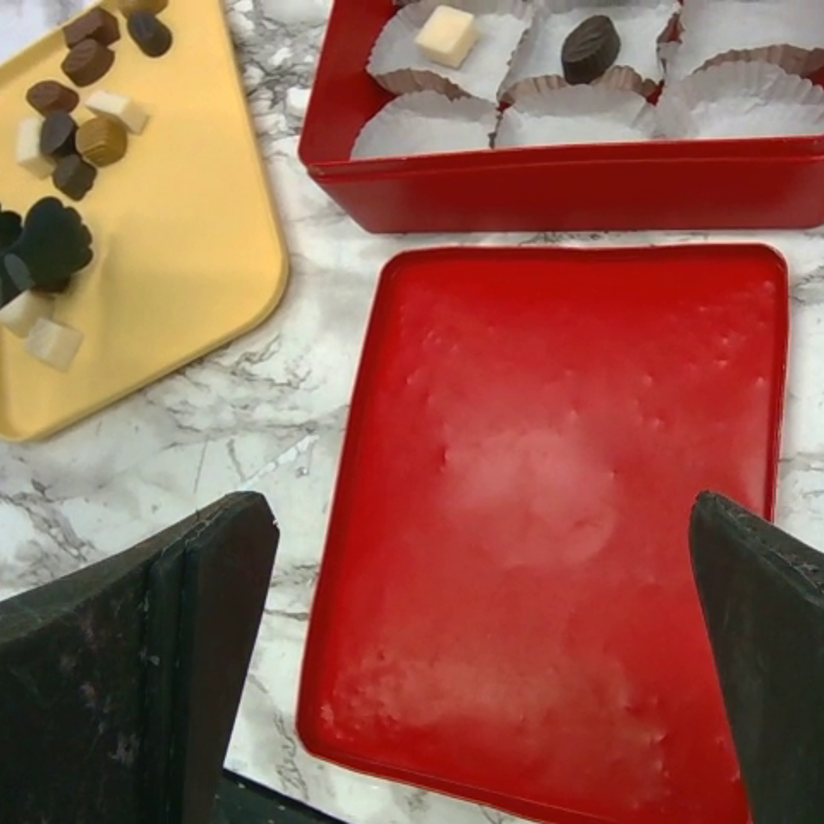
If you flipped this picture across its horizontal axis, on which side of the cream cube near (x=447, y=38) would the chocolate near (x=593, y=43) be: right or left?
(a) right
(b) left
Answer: a
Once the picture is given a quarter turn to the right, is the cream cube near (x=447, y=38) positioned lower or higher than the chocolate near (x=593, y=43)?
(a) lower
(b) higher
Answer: b
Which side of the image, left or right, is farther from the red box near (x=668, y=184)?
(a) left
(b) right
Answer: a
